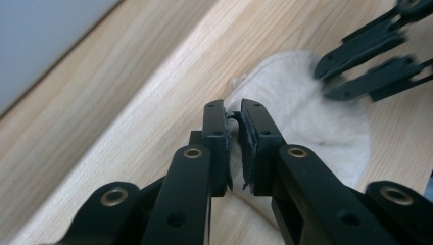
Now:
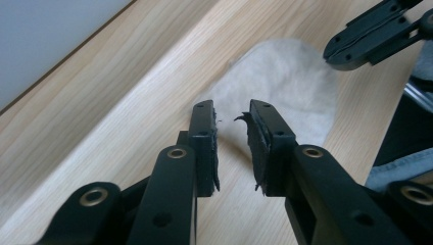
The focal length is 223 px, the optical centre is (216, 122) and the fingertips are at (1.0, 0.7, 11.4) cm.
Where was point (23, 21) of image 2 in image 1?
out of view
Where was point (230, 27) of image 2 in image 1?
[231, 35]
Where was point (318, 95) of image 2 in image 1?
[344, 120]
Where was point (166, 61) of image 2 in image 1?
[158, 79]
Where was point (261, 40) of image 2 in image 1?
[271, 49]
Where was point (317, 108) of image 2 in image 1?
[343, 139]
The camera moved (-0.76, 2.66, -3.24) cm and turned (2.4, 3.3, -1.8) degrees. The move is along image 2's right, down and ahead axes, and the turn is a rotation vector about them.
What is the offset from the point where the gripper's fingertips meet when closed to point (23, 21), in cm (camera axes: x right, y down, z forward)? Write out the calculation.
Same point in image 1: out of view, so can't triangulate
Estimated depth: about 12.7 cm
Right of the camera = (x - centre x) * depth / focal length = (23 - 216) * 12.7 / 223 = -11.0 cm
Down from the camera = (y - centre y) * depth / focal length = (21 - 122) * 12.7 / 223 = -5.8 cm
Offset = (right, down, depth) - fingertips = (-11.0, -5.8, 12.7) - (1.0, 0.7, 11.4) = (-12.0, -6.5, 1.3) cm
Between the fingers? no
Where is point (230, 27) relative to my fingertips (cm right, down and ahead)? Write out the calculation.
Same point in image 1: (231, 35)
Lens distortion: small
With the camera's turn undone = (231, 35) rotated by (-2.4, -3.3, 1.8) degrees = (221, 46)
Disparity in y = 46 - 27 = 19 px
Pixels from centre = 46 - 122 = -76 px
Depth = (focal length * move down - pixels from centre * move ahead) / disparity = (223 * 2.66 - (-76) * (-3.24)) / 19 = (593.18 - 246.24) / 19 = 346.94 / 19 = 18.3 cm
Right of the camera = (x - centre x) * depth / focal length = (230 - 216) * 18.3 / 223 = 1.1 cm
Down from the camera = (y - centre y) * depth / focal length = (27 - 122) * 18.3 / 223 = -7.8 cm
Offset = (right, down, depth) - fingertips = (1.1, -7.8, 18.3) - (1.0, 0.7, 11.4) = (0.1, -8.5, 6.9) cm
Between the fingers? no
